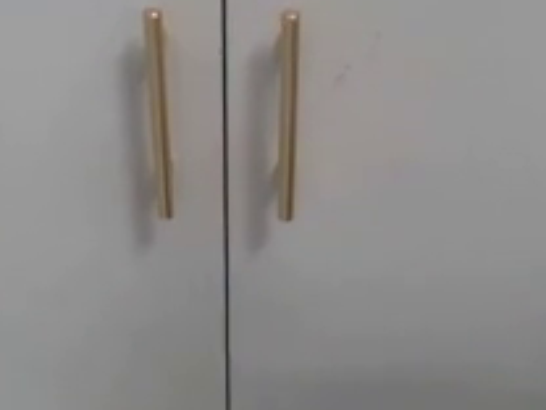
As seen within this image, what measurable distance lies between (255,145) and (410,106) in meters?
0.106

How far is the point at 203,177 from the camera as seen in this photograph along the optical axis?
1.946 feet

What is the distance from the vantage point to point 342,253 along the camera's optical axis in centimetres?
63.8

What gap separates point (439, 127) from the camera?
0.577m

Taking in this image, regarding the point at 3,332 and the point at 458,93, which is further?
the point at 3,332

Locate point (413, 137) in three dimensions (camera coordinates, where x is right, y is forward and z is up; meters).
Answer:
(0.094, 0.581, 0.045)

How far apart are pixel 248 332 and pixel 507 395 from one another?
0.756 feet

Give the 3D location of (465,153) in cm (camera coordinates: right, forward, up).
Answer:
(13.1, 59.1, 3.5)

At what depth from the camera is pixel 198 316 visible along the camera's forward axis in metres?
0.668

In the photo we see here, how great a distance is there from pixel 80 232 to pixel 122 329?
0.327ft

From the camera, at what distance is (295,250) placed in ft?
2.082

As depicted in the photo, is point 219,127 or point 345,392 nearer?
point 219,127

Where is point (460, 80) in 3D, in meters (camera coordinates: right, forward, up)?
(0.120, 0.557, 0.080)

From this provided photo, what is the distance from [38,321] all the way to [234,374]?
0.167m

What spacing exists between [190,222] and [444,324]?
22.1cm

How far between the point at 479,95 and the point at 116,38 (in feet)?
0.774

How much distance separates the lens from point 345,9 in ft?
1.726

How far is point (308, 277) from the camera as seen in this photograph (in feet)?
2.128

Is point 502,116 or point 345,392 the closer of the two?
point 502,116

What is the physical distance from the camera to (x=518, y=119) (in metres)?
0.576

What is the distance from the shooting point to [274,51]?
0.541 meters
